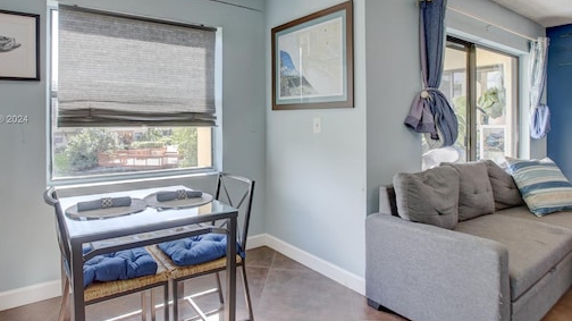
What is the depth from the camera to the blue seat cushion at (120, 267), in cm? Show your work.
Edge pixels: (83, 273), (156, 261)
True size across the line of sight ≈ 33.1 cm
Apparent size = √((156 - 83)² + (273 - 261)²) = 74 px
Focal length ≈ 340 px
Distance from the camera = focal length × true size / apparent size = 340 × 33.1 / 74 = 152.1 cm
